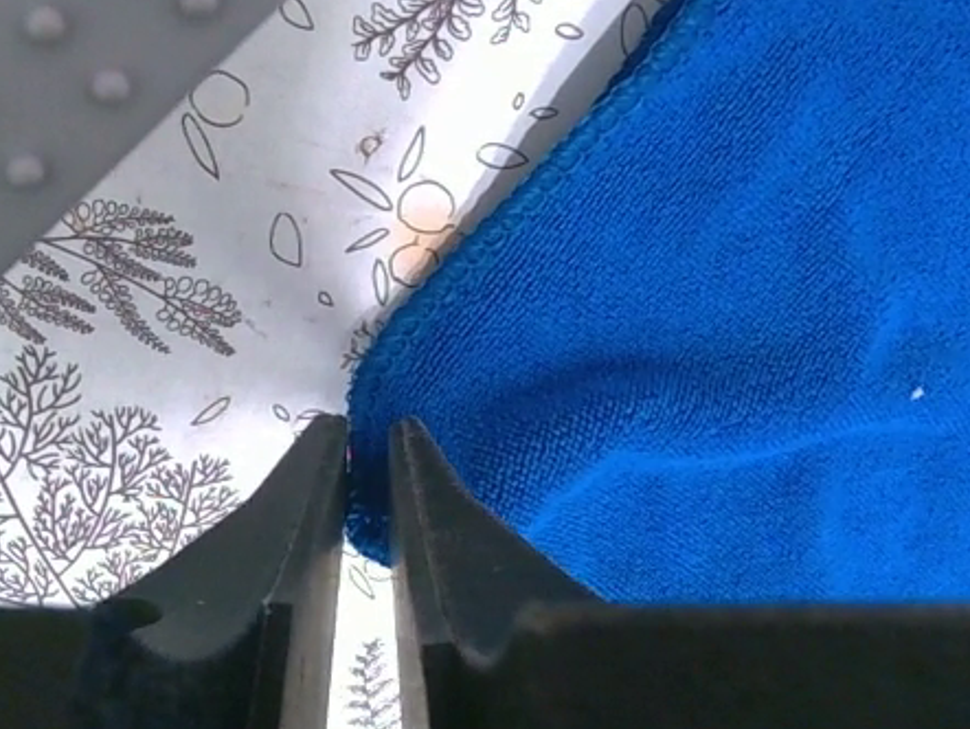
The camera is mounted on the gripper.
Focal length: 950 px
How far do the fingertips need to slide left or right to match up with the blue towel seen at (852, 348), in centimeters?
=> 9.1cm to the right
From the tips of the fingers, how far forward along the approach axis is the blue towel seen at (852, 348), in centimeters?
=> 2.8cm
